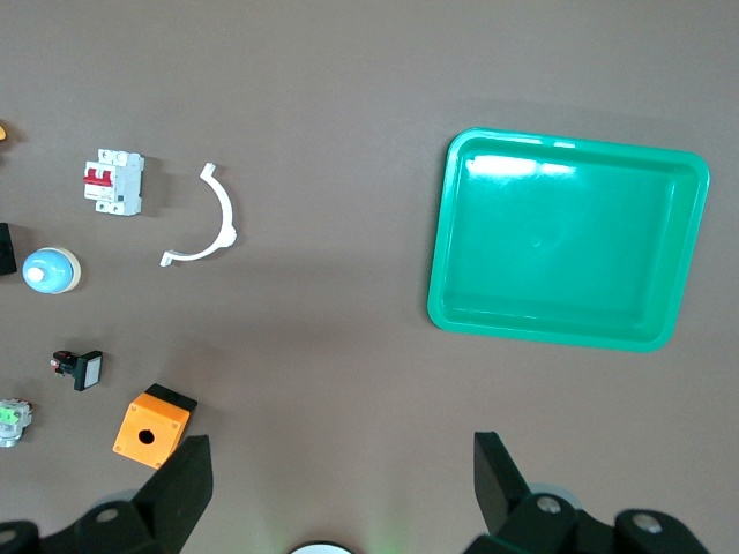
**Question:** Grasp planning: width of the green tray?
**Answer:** Approx. 12.9 inches.

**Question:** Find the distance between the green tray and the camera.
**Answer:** Approx. 23.6 inches.

